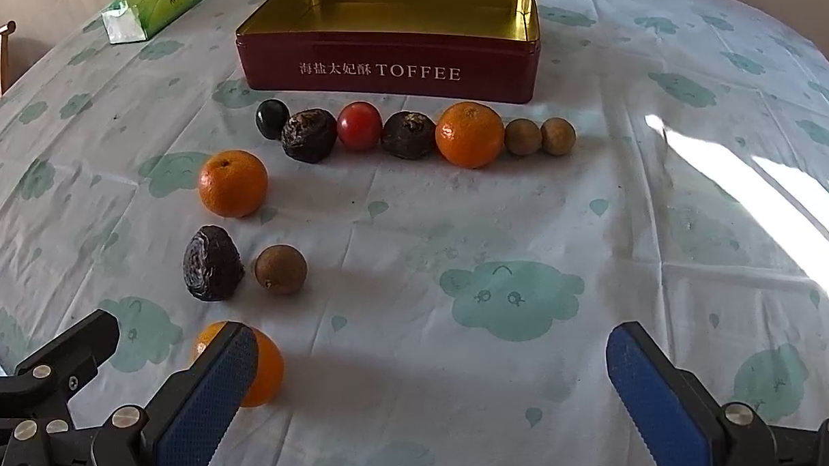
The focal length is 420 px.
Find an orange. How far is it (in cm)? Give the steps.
Position in the image: (468, 131)
Edges: (435, 135), (503, 135)
Apparent span = 503 - 435 = 68 px
Physical span ≈ 4.0 cm
Depth = focal length · physical span / apparent span = 420 · 4.0 / 68 = 24.7 cm
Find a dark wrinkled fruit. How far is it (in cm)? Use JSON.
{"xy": [210, 263], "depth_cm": 18.0}
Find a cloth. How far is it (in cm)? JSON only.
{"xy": [449, 429], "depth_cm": 15.7}
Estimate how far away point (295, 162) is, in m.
0.260
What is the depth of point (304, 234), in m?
0.222
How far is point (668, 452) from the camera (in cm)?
6.7
